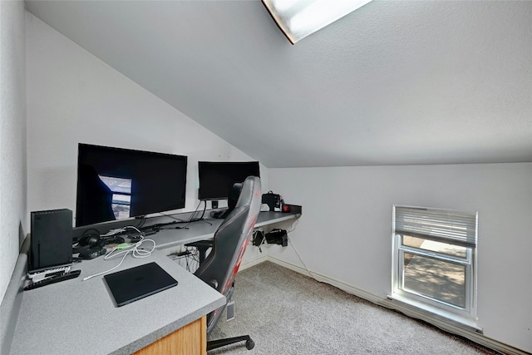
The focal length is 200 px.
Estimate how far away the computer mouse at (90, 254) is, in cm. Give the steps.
Edge pixels: (78, 255), (106, 251)
True span: about 16.8 cm
Span in the image = sqrt((106 - 78)^2 + (255 - 251)^2) = 28 px
Depth = focal length * true span / span in the image = 200 * 16.8 / 28 = 120.0 cm
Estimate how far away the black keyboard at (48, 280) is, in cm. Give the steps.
Edge pixels: (24, 287), (81, 272)
True span: about 26.6 cm
Span in the image = sqrt((81 - 24)^2 + (287 - 272)^2) = 59 px
Depth = focal length * true span / span in the image = 200 * 26.6 / 59 = 90.2 cm
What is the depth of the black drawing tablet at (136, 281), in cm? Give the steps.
Edge pixels: (112, 301), (175, 278)
True span: about 29.1 cm
Span in the image = sqrt((175 - 112)^2 + (301 - 278)^2) = 67 px
Depth = focal length * true span / span in the image = 200 * 29.1 / 67 = 86.9 cm
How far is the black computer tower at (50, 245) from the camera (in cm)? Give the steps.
Edge pixels: (50, 209), (50, 269)
True span: about 29.0 cm
Span in the image = 269 - 209 = 60 px
Depth = focal length * true span / span in the image = 200 * 29.0 / 60 = 96.7 cm
